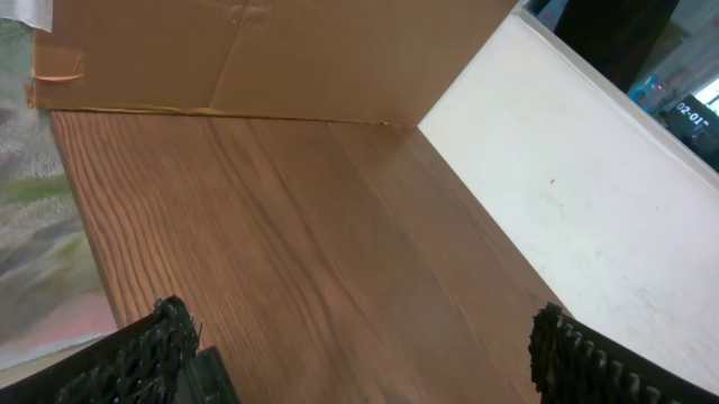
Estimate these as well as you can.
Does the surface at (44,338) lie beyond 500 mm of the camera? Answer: No.
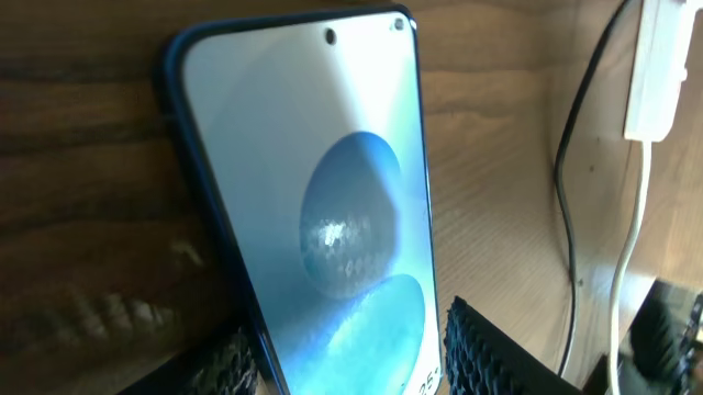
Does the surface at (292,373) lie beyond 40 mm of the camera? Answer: Yes.
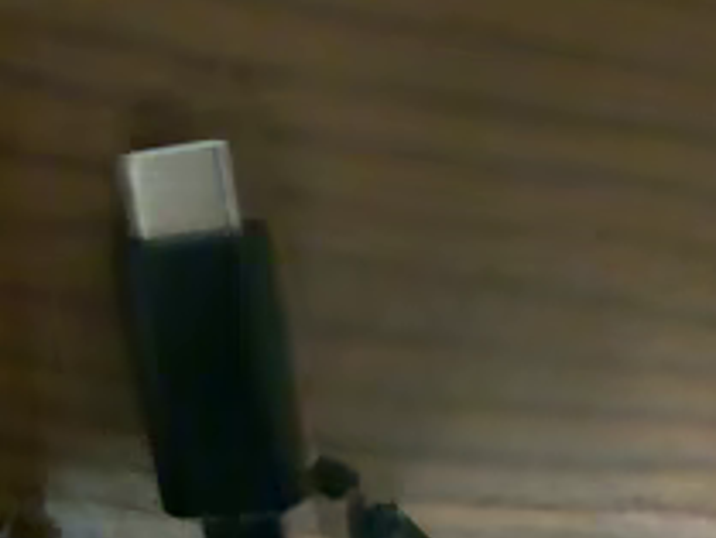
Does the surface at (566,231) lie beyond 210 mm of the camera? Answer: No.
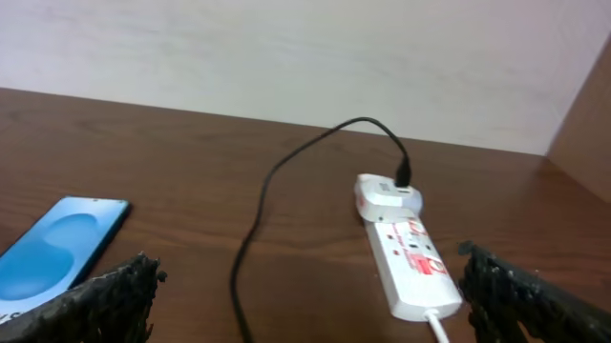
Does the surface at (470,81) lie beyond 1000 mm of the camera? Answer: No.
